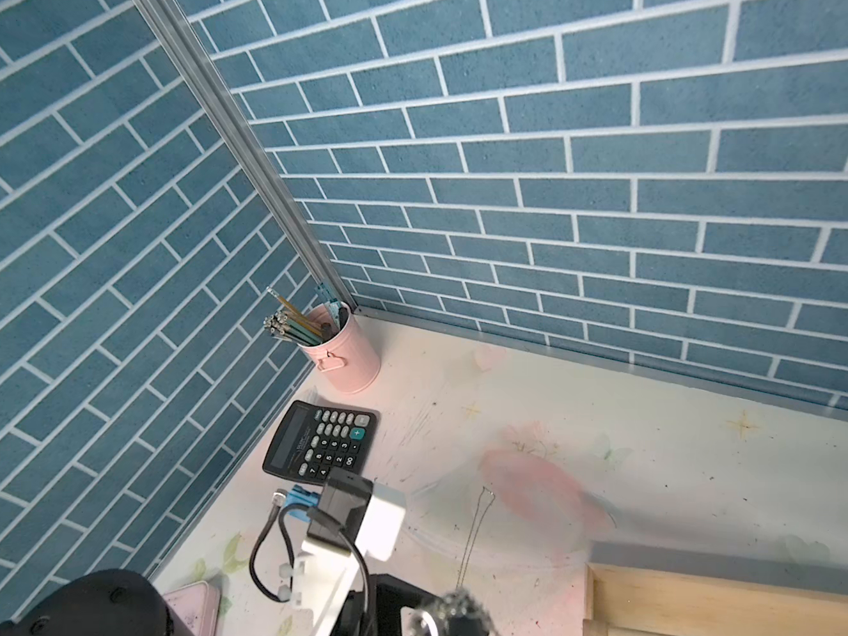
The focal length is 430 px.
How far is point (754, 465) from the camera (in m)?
0.476
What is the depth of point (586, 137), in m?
0.411
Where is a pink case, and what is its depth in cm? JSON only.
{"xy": [194, 602], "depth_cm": 55.6}
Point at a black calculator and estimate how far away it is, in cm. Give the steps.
Pixel: (321, 437)
Opposite edges: (273, 436), (368, 451)
Size in pixels = sqrt((368 - 273)^2 + (451 - 436)^2) = 96 px
Actual size ≈ 15.3 cm
Depth = focal length * actual size / size in pixels = 430 * 15.3 / 96 = 68.5 cm
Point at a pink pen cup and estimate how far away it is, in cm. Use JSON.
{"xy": [347, 360], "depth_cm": 67.3}
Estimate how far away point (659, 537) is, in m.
0.463
